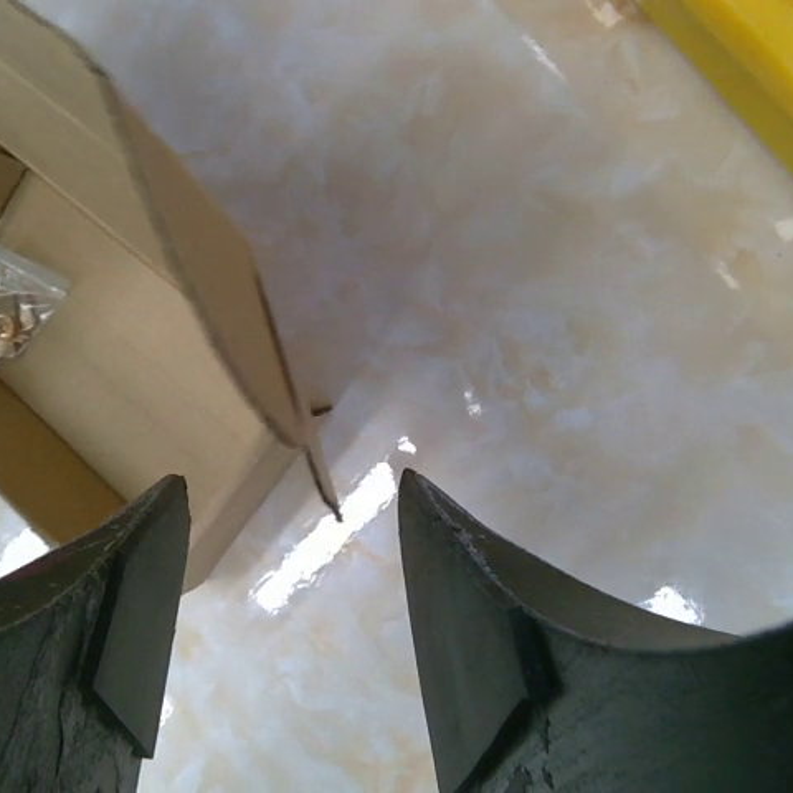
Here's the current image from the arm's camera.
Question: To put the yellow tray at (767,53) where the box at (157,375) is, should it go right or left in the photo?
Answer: Left.

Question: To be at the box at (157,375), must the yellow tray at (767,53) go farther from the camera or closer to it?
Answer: Farther.

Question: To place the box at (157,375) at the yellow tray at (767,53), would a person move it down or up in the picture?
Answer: Up.

